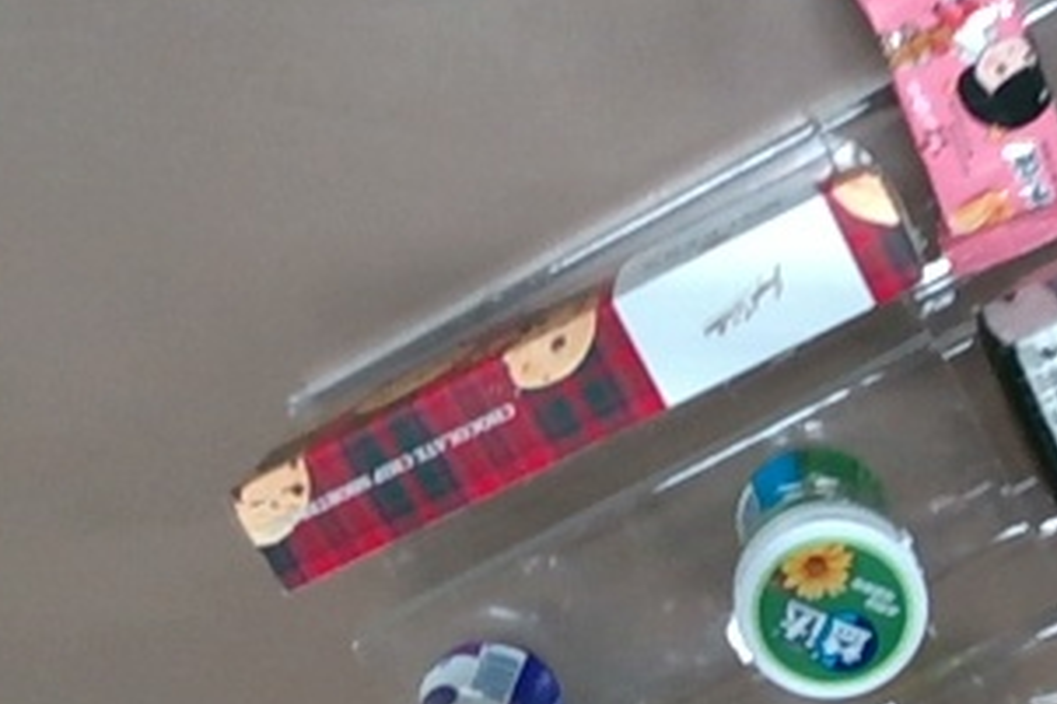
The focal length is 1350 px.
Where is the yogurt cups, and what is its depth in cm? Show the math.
Position in the image: (824, 597)
Edge pixels: (736, 572), (922, 572)
Apparent span = 922 − 736 = 186 px
Physical span ≈ 5.2 cm
Depth = focal length × physical span ÷ apparent span = 1350 × 5.2 ÷ 186 = 37.7 cm
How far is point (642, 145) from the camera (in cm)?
52.9
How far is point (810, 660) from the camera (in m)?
0.387
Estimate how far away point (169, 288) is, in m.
0.546
